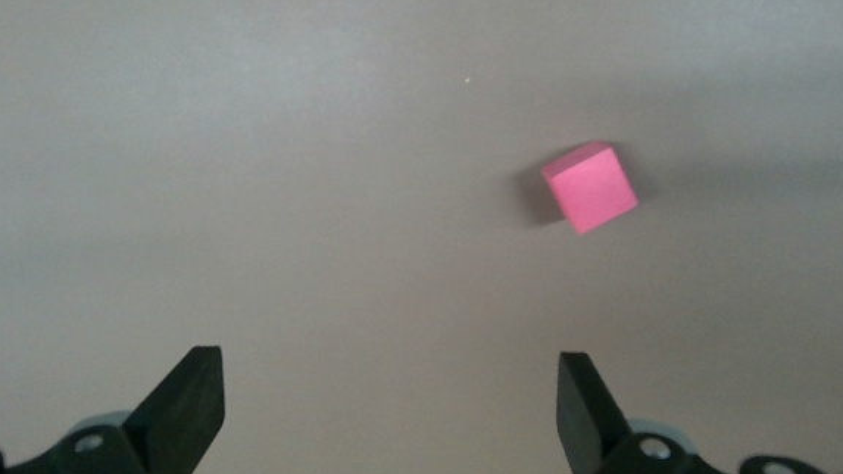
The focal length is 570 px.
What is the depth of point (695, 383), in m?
0.594
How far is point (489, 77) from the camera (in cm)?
55.7
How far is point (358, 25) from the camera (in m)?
0.557
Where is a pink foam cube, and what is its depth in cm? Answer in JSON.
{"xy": [587, 180], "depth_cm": 51.1}
